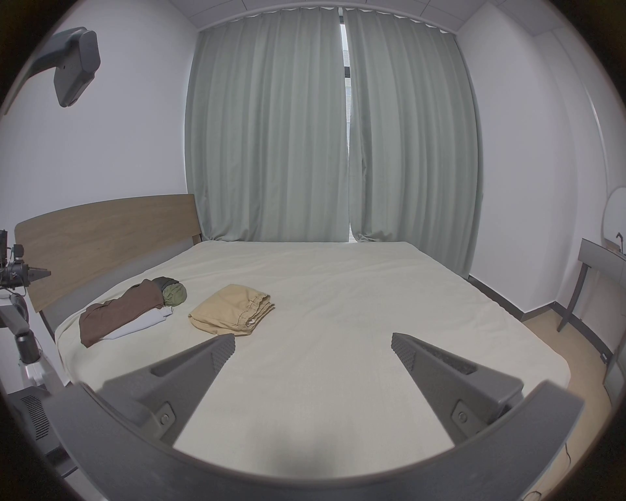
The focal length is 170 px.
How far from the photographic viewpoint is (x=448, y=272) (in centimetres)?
81.8

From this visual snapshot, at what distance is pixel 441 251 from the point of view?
1.391 meters

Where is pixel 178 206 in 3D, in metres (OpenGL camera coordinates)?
(-1.151, 0.381, -1.195)

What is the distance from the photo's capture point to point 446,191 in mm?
1228

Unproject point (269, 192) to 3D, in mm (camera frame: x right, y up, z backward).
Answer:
(-364, 499, -1382)

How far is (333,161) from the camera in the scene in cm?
127.7

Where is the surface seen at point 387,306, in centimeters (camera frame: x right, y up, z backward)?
(27.5, -19.9, -57.1)

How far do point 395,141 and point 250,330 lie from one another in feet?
5.178

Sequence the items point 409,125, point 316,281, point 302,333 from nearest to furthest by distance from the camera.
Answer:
point 302,333 < point 316,281 < point 409,125

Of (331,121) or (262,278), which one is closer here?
(262,278)

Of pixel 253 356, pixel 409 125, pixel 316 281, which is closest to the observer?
pixel 253 356

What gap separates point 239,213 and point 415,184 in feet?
5.168

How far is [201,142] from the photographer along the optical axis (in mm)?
1230

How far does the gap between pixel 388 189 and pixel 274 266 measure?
1094 mm

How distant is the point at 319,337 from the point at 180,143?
1.922 metres

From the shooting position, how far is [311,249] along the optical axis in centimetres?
127.2

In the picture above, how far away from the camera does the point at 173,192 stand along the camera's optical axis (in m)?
1.186

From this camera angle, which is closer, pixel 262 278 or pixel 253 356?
pixel 253 356

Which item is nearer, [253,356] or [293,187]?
[253,356]

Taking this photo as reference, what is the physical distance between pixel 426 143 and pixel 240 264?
175.7 centimetres

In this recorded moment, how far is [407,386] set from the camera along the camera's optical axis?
0.915ft

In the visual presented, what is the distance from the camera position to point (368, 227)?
1.436 m

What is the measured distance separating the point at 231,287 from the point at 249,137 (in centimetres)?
125.5
